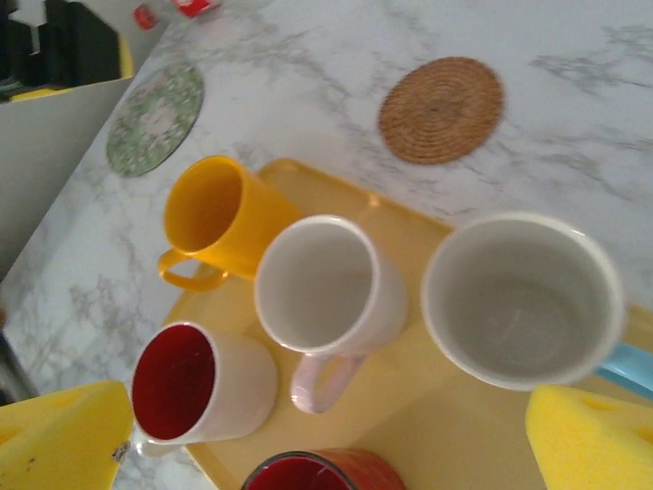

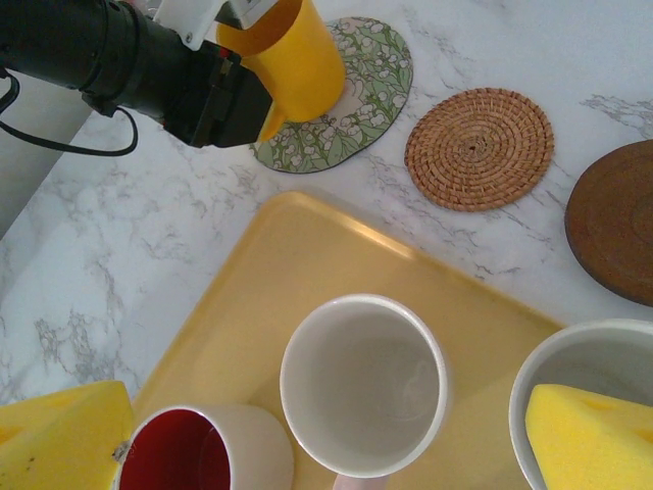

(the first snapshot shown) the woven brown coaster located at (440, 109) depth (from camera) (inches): 13.7
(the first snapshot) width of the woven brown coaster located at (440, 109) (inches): 4.2
